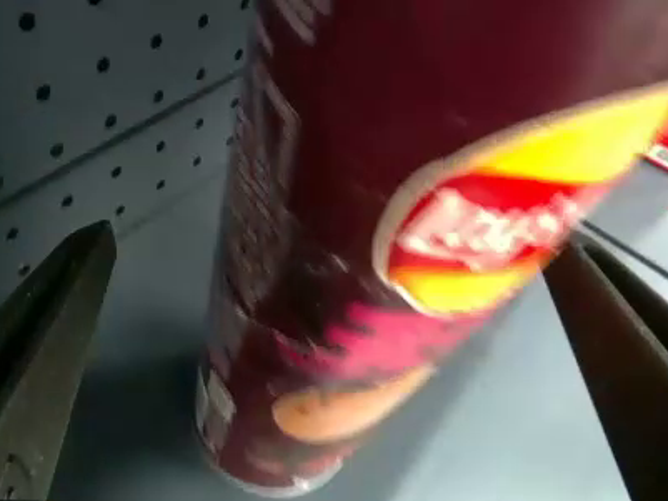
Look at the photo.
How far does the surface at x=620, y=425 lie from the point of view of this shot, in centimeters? 10.2 centimetres
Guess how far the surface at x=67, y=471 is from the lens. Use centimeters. 19.1 centimetres
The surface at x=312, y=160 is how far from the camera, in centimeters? 8.2 centimetres
